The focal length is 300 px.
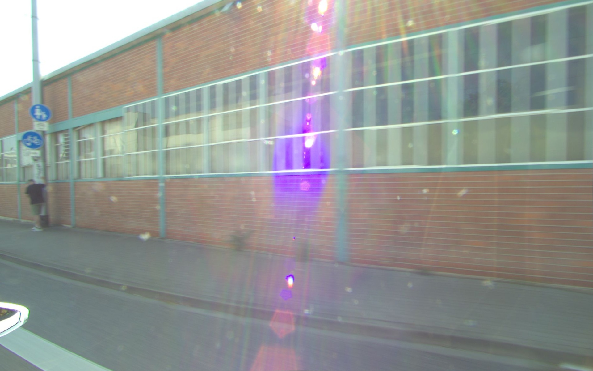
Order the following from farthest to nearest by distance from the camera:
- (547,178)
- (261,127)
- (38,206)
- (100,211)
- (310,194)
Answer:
(38,206) → (100,211) → (261,127) → (310,194) → (547,178)

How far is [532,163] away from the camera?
4195 millimetres

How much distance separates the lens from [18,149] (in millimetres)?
13902

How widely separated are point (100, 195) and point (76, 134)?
274 cm

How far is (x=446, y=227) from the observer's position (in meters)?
4.53

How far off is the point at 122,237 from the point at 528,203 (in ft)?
29.5

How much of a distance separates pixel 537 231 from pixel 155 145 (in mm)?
9279

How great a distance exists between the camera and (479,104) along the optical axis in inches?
188

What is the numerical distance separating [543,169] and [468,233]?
124cm

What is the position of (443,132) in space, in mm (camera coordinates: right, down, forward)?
(2416, -926, 5015)

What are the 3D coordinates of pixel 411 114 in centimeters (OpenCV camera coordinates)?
(198, -128, 523)

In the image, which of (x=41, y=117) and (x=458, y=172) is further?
(x=41, y=117)

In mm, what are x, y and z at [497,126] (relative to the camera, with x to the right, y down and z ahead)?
(3049, -942, 4600)

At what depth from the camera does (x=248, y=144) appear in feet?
20.8

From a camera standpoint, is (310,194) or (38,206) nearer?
(310,194)

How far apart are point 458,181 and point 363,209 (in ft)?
4.76

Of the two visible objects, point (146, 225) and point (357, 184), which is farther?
point (146, 225)

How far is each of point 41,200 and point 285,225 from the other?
31.1 ft

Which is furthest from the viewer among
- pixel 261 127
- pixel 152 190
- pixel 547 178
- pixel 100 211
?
pixel 100 211

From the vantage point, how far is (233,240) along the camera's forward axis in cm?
643

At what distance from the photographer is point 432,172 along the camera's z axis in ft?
15.0

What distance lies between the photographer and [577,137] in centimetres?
392

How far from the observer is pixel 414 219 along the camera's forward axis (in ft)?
15.5
